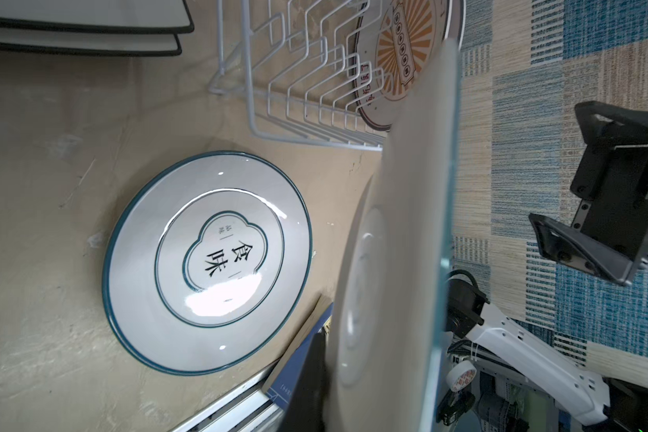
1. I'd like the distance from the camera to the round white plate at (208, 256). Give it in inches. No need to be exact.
roughly 10 in
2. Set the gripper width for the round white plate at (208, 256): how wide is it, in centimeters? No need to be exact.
roughly 19 cm
